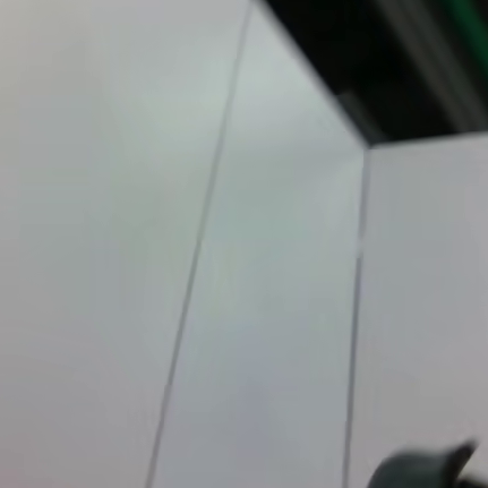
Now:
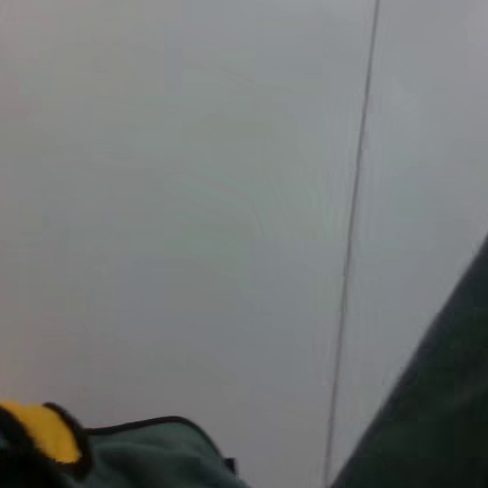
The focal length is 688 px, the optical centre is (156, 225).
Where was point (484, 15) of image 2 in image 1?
[294, 211]
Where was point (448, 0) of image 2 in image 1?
[265, 196]
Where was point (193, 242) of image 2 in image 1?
[9, 413]
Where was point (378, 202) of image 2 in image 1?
[194, 374]
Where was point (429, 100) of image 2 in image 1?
[244, 282]
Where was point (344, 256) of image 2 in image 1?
[158, 427]
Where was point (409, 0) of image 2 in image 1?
[231, 194]
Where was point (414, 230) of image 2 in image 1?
[225, 403]
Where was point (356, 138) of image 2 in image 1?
[177, 314]
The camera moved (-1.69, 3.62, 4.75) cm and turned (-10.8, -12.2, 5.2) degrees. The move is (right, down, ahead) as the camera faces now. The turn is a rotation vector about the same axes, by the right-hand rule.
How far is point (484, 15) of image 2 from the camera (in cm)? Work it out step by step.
In image 1: (294, 211)
Lens distortion: too large to triangulate
Depth ≈ 96.0 cm
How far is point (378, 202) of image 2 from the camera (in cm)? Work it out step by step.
In image 1: (194, 374)
Lens distortion: small
Corrected for the turn = (194, 374) rotated by (10.8, 12.2, -5.2) degrees = (351, 234)
Parallax in y = 234 - 202 = 32 px
Pixels from centre = 234 - 225 = 9 px
Depth = (focal length × move down - pixels from centre × move ahead) / parallax = (688 × 3.62 - 9 × 4.75) / 32 = (2490.56 - 42.75) / 32 = 2447.81 / 32 = 76.5 cm
